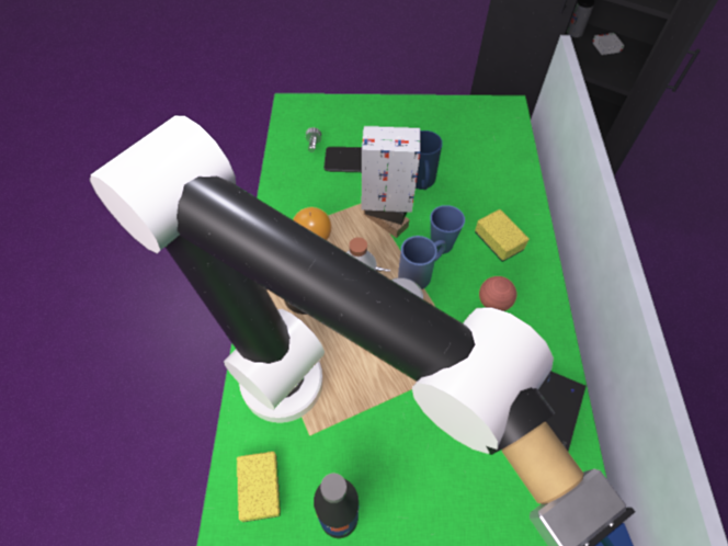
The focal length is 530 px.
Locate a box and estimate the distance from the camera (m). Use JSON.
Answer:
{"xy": [389, 168], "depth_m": 0.954}

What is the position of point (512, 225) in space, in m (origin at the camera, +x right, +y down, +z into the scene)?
(0.295, -0.095, 1.075)

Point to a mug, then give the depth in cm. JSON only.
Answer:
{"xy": [419, 254], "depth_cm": 103.9}

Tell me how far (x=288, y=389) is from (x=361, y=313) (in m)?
0.304

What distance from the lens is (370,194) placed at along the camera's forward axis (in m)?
1.017

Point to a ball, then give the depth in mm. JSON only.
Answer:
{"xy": [498, 293], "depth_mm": 963}

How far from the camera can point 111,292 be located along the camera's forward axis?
182.1 cm

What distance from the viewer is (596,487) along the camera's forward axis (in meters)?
0.551

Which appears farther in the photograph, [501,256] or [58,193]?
[58,193]

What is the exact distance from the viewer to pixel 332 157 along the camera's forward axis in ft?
3.987

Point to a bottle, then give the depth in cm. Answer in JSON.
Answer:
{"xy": [337, 505], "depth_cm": 64.8}

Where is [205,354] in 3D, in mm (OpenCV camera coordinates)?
(-512, 264, 1701)

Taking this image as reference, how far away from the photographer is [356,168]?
3.929 ft

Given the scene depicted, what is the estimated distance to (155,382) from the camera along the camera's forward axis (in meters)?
1.649

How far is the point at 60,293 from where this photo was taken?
1.816m

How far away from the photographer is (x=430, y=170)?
1130mm

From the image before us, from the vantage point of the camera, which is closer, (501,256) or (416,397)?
(416,397)

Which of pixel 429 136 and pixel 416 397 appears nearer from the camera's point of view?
pixel 416 397

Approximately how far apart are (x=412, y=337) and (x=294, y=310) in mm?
468

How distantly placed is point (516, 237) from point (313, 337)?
479 mm

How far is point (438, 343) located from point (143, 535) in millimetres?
1259
